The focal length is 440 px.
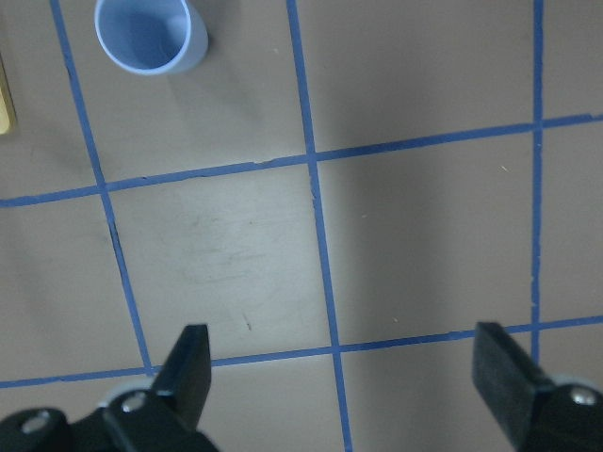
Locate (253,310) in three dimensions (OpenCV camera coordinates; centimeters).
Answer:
(-6.6, 10.3, 53.1)

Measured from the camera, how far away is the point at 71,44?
45.8cm

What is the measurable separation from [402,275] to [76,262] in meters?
0.385

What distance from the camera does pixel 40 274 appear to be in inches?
20.78

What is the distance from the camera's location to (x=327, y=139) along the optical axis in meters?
0.474

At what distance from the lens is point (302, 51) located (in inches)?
17.75

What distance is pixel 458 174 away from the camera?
0.479 meters

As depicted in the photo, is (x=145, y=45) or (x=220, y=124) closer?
(x=145, y=45)

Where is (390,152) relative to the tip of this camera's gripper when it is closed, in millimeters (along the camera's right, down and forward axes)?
(76, -117, 316)

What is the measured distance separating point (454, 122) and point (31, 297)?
0.534 metres

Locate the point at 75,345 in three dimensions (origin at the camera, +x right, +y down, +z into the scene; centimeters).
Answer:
(-29.3, 15.2, 55.3)

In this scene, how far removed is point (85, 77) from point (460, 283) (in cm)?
47.3

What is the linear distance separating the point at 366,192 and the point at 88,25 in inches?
13.37

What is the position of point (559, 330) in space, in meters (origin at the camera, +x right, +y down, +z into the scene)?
(0.299, 0.126, 0.525)

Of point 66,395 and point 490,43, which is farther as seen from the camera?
point 66,395

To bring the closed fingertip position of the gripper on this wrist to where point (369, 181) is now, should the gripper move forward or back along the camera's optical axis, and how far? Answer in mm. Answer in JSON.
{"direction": "forward", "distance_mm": 325}

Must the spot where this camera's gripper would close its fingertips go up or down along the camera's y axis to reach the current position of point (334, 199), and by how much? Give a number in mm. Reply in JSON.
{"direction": "up", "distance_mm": 67}

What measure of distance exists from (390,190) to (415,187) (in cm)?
2.7

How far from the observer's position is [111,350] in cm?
55.3

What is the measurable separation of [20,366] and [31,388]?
0.108ft

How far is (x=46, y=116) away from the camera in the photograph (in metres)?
0.478

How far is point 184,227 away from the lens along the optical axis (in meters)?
0.506

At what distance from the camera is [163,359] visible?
55.4 cm

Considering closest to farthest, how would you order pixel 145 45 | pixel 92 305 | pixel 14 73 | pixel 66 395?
pixel 145 45 < pixel 14 73 < pixel 92 305 < pixel 66 395

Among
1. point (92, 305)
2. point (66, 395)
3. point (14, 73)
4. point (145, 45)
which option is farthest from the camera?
point (66, 395)

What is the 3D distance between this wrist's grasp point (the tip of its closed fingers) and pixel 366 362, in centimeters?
41.2

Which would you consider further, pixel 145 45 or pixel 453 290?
pixel 453 290
